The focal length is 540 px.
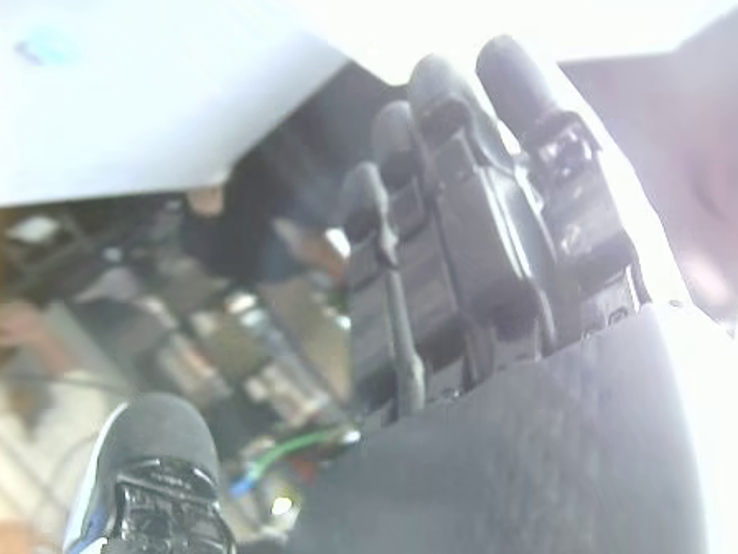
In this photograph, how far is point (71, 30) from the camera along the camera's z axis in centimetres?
37.7

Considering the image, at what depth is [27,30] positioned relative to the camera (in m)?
0.351

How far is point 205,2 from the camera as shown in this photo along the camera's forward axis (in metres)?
0.446

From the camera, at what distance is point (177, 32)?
0.457 metres

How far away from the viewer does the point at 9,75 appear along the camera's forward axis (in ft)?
1.234
